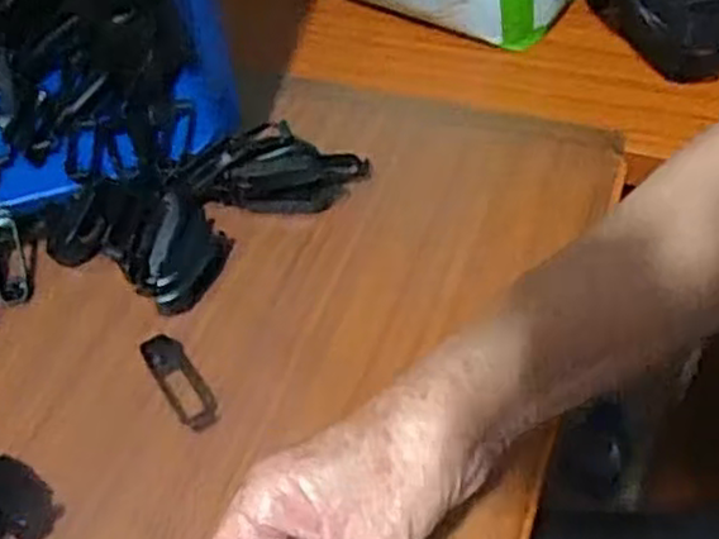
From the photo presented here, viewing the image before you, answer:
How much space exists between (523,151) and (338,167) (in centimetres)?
11.5

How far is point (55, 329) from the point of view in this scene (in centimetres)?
47.6

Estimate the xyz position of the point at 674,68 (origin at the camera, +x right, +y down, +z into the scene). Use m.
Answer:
(0.205, -0.131, 0.591)

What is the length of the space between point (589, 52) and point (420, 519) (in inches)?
16.75

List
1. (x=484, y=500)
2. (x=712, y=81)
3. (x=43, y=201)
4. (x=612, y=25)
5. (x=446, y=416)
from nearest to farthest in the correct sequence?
(x=446, y=416) < (x=484, y=500) < (x=43, y=201) < (x=712, y=81) < (x=612, y=25)

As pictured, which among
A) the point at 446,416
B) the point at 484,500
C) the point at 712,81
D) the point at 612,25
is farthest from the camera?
the point at 612,25

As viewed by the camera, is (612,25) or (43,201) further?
(612,25)

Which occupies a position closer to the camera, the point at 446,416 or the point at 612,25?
the point at 446,416

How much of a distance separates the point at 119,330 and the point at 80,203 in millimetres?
97

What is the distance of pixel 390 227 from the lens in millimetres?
517

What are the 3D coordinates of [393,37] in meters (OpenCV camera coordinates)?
(0.024, -0.169, 0.649)

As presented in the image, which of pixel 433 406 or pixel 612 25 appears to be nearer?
pixel 433 406

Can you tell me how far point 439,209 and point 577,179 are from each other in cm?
8.5

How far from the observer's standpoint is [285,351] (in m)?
0.462

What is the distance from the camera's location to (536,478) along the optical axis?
0.371 metres

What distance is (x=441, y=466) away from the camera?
0.990 ft

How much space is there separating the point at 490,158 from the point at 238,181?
154 mm

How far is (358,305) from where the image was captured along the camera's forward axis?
0.486 metres

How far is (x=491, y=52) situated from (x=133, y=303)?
0.312 meters

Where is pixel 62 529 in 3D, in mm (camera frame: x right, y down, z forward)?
(-134, 117, 395)

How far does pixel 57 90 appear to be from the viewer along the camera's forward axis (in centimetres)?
57.1

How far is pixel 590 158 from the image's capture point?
545 mm

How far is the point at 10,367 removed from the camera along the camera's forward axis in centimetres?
45.8
